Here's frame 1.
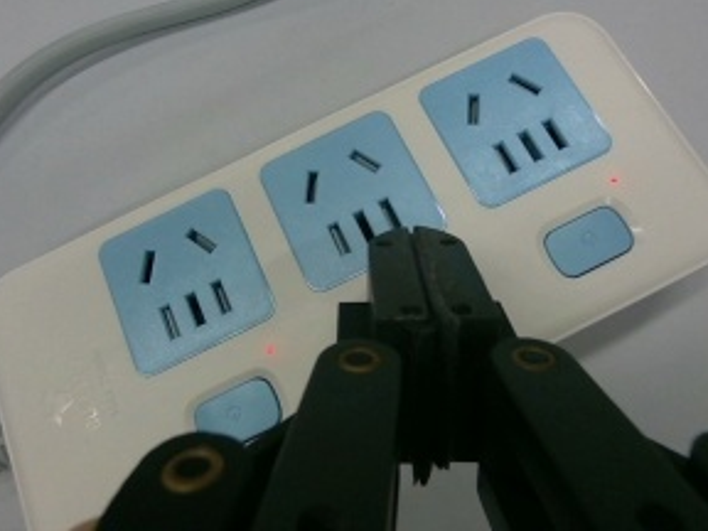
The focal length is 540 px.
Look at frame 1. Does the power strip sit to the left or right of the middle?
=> left
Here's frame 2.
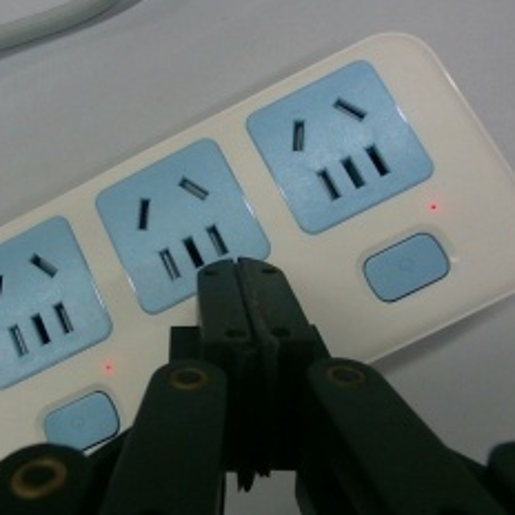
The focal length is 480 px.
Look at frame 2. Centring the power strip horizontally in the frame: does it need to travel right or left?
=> left
